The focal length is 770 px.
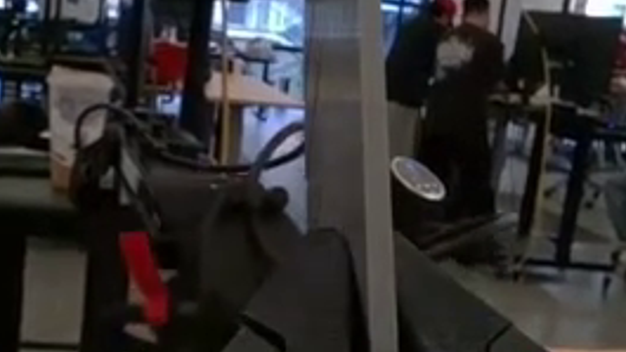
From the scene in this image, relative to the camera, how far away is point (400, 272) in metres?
0.089

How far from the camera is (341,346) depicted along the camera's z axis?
7.1 centimetres

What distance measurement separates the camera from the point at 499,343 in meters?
0.072

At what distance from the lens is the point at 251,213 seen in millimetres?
400

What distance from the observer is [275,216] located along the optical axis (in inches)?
16.14

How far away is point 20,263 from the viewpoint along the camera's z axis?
109.3 cm

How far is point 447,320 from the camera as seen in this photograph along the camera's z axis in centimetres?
7.7

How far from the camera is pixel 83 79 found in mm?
1101

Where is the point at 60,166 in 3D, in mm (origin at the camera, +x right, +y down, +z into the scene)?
(-376, -15, 1119)

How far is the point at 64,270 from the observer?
352.6 cm

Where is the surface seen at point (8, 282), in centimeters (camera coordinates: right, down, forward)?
(-44.4, 15.4, 110.0)
